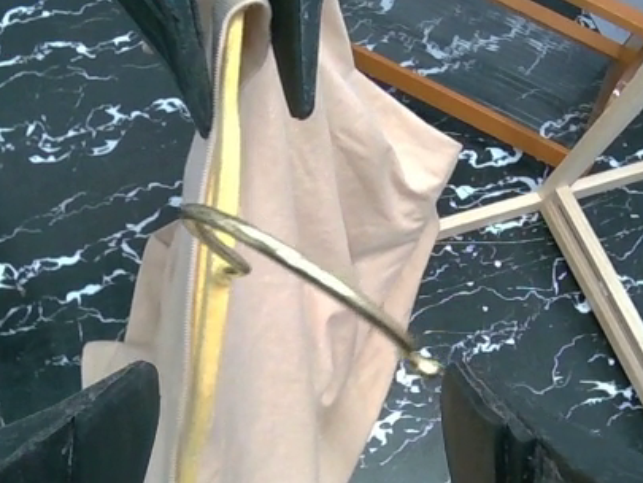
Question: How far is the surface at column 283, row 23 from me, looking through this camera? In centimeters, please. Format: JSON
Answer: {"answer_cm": 23.0}

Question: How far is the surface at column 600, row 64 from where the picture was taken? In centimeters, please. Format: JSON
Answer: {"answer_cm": 71.7}

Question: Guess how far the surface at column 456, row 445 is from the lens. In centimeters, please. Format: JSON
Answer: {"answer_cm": 13.8}

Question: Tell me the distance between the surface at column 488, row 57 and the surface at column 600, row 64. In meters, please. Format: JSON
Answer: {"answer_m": 0.135}

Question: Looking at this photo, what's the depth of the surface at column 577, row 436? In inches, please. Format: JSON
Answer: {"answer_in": 3.7}

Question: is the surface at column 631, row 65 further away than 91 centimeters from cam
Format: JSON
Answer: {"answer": false}

